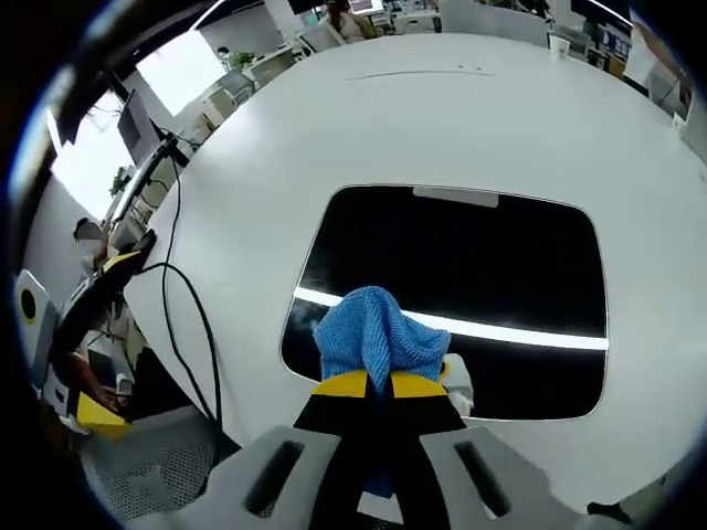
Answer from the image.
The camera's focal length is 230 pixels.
> Check whether the distance from the camera to pixel (325, 282) exceeds 40 centimeters. Yes or no?
No.
> In terms of distance from the camera, does pixel (179, 308) exceed pixel (461, 433)? Yes or no?
Yes.
> how far away is pixel (371, 345) from pixel (179, 308)
In cm, please. A rough figure will do.
26 centimeters.
> Quick one: depth of pixel (426, 305)? In cm, please. A rough figure will do.
14 centimeters.
> which one is more distant pixel (245, 104) or pixel (371, 345)
Pixel (245, 104).
